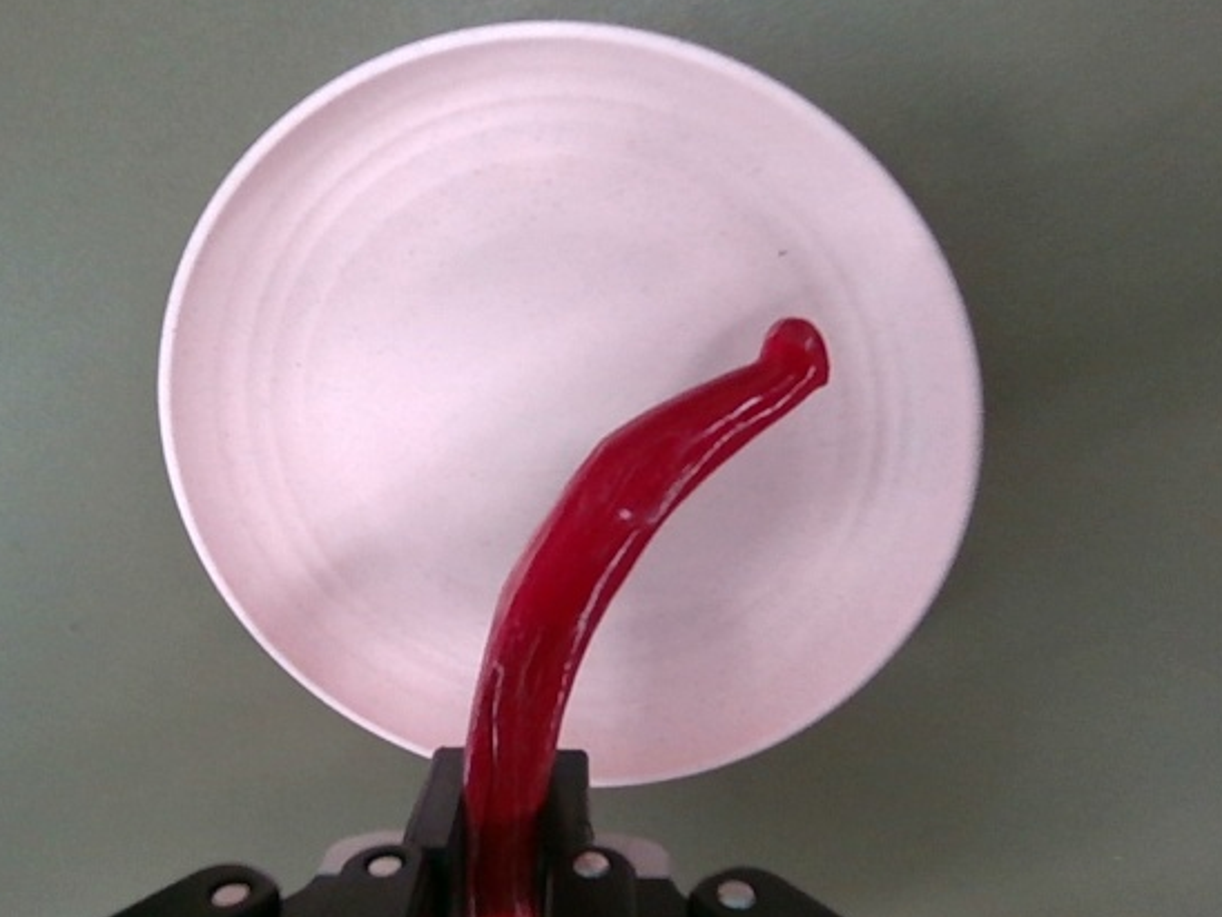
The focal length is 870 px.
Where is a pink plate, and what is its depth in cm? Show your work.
Pixel: (518, 230)
Endpoints: (166, 329), (975, 467)
Apparent span = sqrt((975 - 166)^2 + (467 - 329)^2) = 821 px
Real span ≈ 19.1 cm
Depth = focal length * real span / apparent span = 870 * 19.1 / 821 = 20.2 cm
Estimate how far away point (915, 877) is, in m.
0.290
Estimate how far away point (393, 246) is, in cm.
20.8
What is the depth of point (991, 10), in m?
0.185
